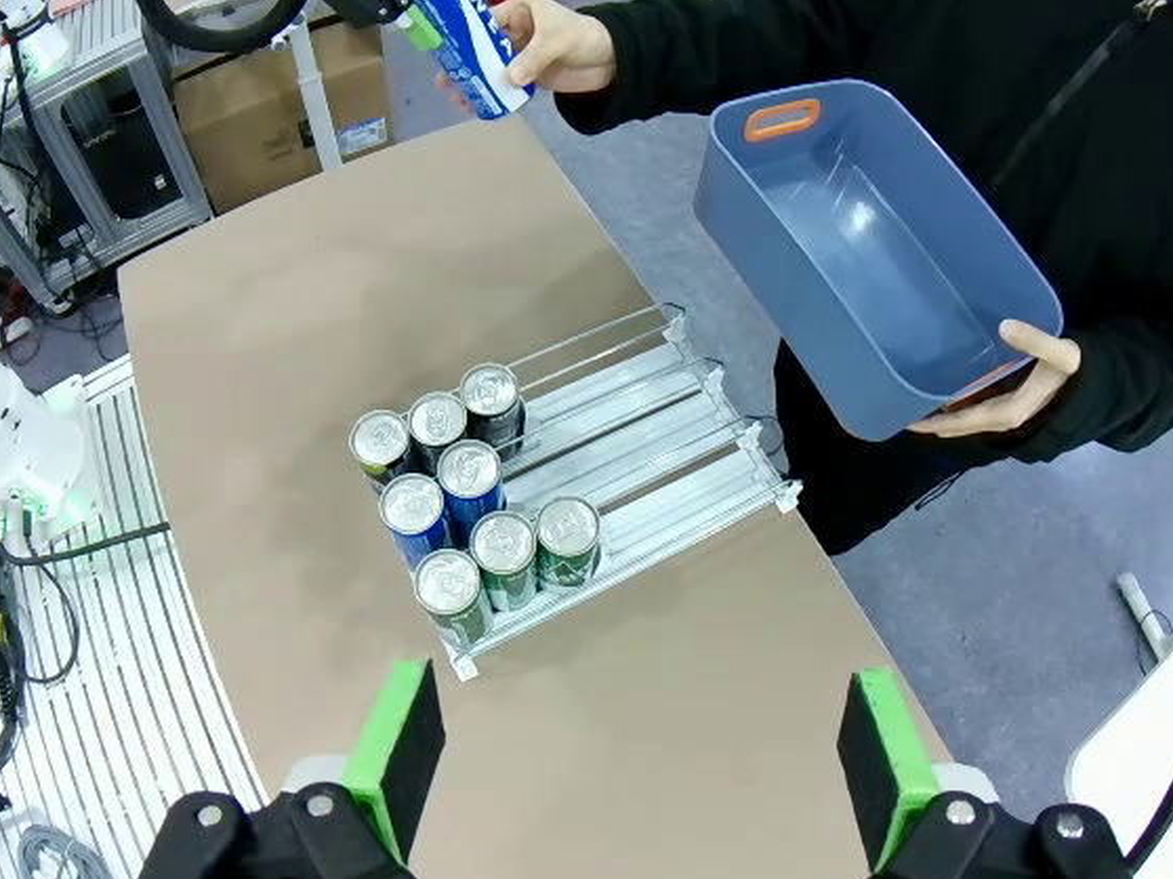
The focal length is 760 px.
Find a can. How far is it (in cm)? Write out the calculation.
Location: (505, 537)
Endpoints: (476, 562), (533, 560)
Size in the image = sqrt((533 - 476)^2 + (562 - 560)^2) = 57 px
Real size ≈ 4.4 cm
Depth = focal length * real size / size in the image = 760 * 4.4 / 57 = 58.7 cm
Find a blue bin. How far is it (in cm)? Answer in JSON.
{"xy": [883, 266], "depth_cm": 62.2}
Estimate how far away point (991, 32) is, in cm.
53.6
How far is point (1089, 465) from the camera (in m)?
1.921
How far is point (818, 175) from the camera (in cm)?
64.6
